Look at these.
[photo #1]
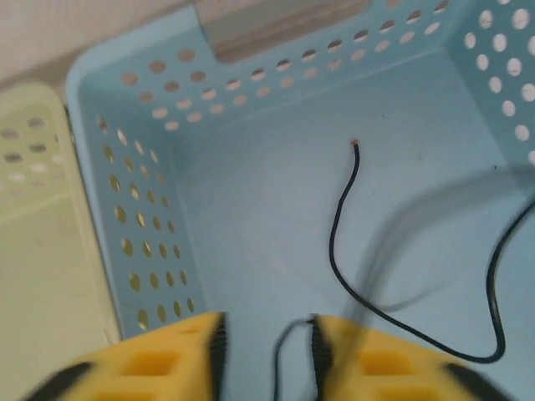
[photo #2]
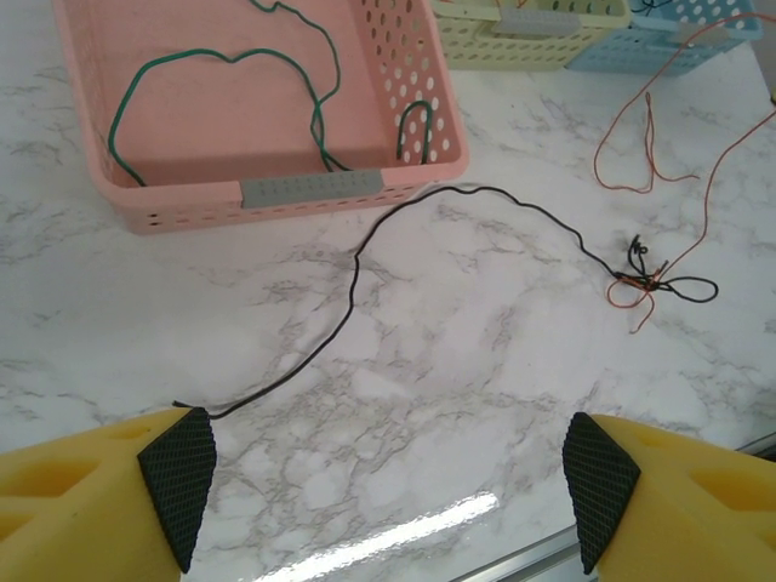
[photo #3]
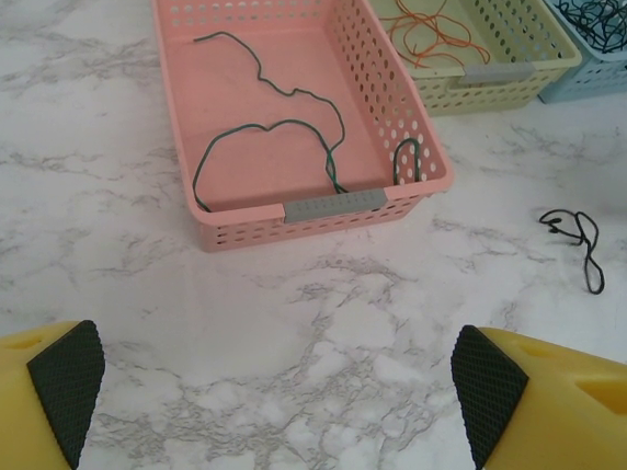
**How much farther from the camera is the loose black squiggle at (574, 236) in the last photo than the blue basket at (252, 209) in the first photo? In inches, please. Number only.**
8.9

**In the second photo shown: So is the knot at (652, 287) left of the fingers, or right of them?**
right

